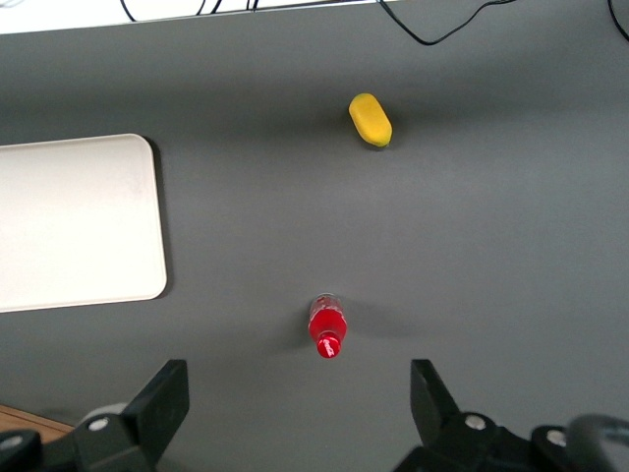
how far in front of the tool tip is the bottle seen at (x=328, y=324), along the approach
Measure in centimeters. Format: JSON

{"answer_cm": 30.6}

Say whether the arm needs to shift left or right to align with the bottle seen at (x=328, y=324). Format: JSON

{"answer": "right"}

